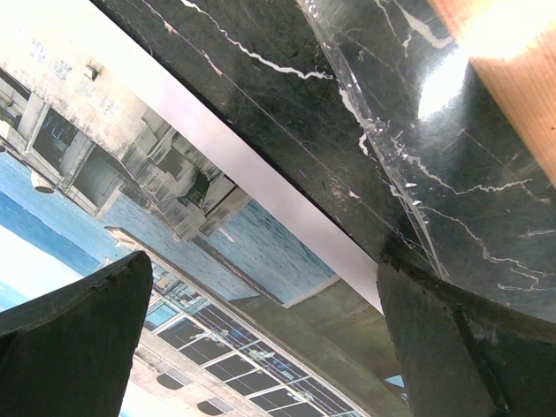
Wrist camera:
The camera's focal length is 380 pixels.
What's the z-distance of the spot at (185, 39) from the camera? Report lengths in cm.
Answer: 11.8 cm, roughly.
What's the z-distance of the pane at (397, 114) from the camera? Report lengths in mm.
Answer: The depth is 116 mm.
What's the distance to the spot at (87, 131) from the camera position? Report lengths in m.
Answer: I'd say 0.144 m.
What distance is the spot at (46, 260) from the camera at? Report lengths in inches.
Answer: 8.0 in.
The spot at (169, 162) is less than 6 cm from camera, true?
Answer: No
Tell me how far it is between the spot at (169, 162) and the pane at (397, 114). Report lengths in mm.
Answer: I get 82 mm.
